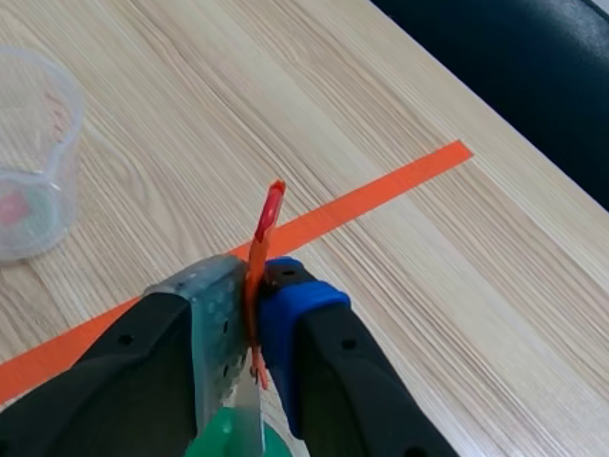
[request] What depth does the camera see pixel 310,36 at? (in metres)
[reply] Pixel 310,36 sits about 0.505 metres away.
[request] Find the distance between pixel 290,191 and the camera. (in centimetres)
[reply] 39.1 centimetres, roughly.
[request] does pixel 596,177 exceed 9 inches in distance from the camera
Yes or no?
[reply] Yes
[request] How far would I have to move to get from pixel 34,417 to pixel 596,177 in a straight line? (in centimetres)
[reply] Close to 50.2 centimetres.
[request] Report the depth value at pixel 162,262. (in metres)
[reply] The camera is 0.335 metres from pixel 162,262.
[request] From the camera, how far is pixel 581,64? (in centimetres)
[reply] Roughly 48.8 centimetres.
